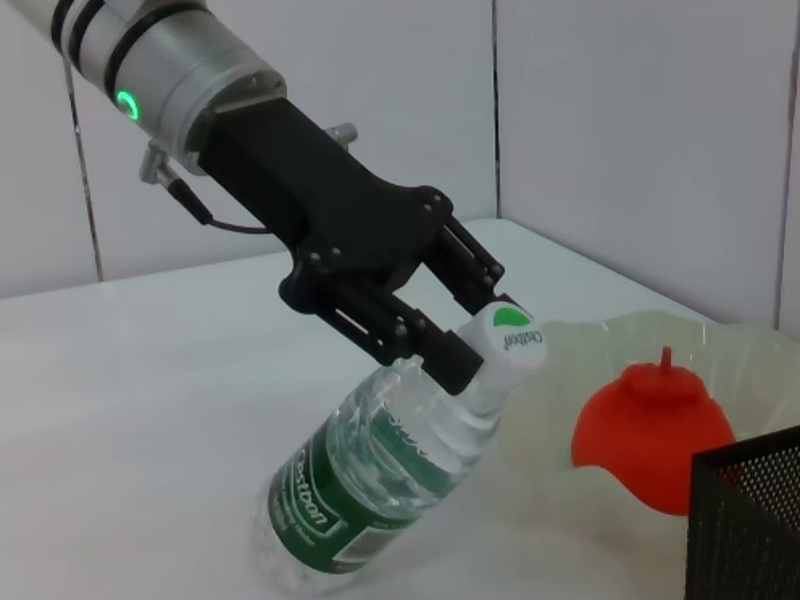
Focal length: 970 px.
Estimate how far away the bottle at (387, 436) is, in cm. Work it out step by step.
Actual size ≈ 5.8 cm
Opposite edges: (349, 398), (446, 495)
Size in the image = √((446 - 349)² + (495 - 398)²) = 137 px
Distance = focal length · actual size / size in the image = 970 · 5.8 / 137 = 41.1 cm
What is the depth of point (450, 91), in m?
0.990
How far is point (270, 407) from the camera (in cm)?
63.8
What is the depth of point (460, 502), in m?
0.526
